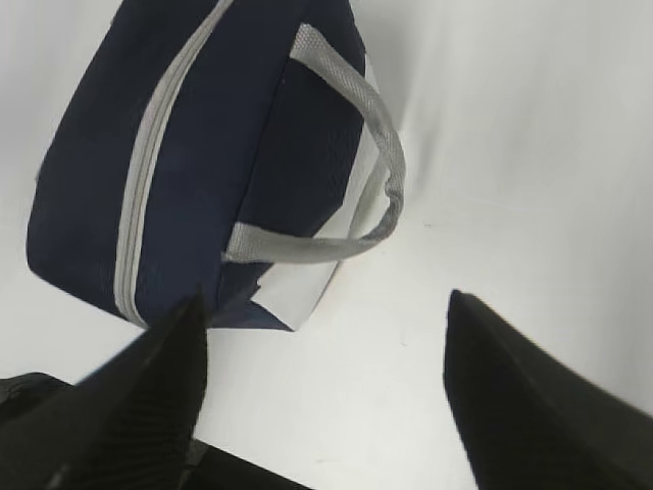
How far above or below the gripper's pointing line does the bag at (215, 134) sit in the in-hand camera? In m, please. 0.011 up
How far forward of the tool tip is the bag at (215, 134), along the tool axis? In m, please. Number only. 0.151
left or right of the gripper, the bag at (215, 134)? left
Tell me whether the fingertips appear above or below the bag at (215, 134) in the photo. below
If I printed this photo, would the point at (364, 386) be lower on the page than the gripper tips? yes
